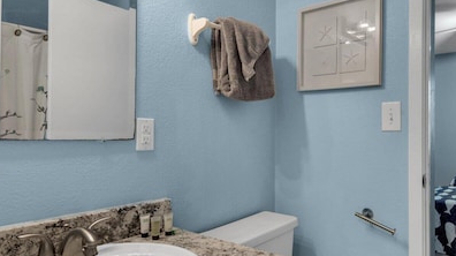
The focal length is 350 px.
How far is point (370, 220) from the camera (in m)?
1.49
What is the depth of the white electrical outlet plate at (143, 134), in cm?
117.0
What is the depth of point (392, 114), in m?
1.41
